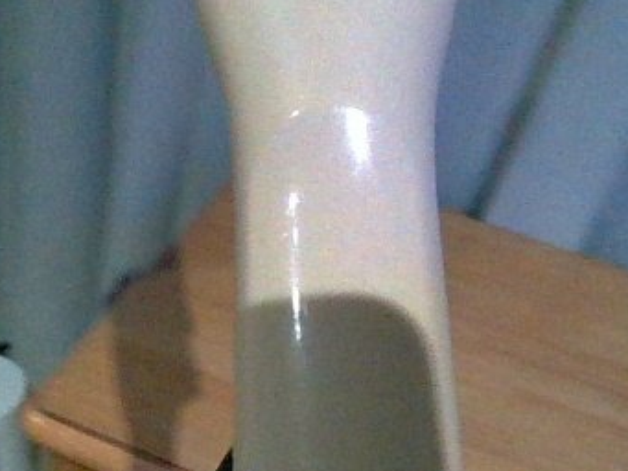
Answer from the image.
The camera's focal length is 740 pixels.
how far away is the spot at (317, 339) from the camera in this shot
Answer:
7.3 cm
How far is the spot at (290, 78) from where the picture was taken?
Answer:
8.6 cm
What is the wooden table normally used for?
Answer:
Putting things on
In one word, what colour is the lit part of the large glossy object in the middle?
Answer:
Cream
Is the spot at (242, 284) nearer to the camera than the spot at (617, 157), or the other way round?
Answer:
the spot at (242, 284)
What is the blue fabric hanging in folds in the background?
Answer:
A curtain
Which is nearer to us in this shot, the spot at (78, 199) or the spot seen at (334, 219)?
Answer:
the spot seen at (334, 219)
